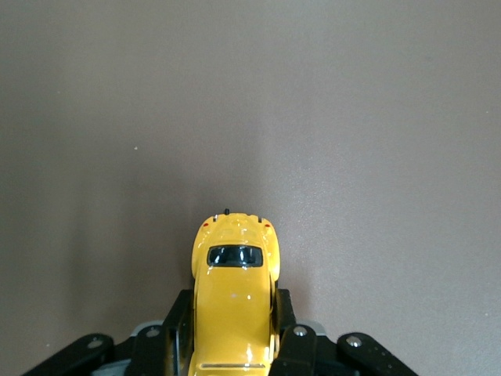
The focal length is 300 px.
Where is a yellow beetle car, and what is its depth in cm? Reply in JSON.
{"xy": [236, 256], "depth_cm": 13.4}
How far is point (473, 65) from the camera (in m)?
0.184
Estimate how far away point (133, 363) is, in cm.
9.1
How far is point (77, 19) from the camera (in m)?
0.180
